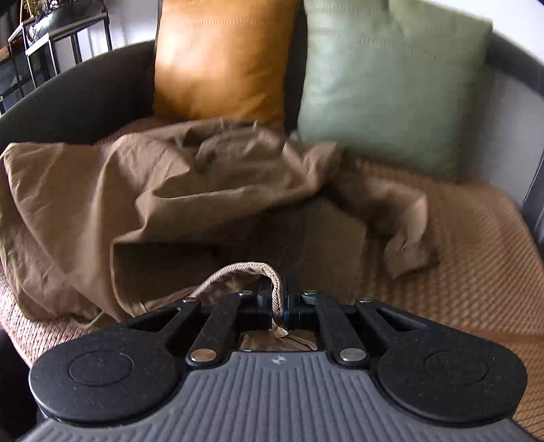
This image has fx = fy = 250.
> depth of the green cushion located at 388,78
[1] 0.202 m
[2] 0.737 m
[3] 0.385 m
3
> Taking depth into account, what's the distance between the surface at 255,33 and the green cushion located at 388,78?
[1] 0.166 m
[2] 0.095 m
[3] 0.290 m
3
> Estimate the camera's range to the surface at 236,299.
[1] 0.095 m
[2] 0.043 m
1
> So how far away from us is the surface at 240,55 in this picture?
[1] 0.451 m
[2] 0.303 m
1
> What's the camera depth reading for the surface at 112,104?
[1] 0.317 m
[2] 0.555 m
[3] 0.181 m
2
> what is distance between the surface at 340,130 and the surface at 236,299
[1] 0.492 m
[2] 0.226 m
1
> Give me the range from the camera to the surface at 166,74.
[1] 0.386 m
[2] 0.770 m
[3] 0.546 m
3
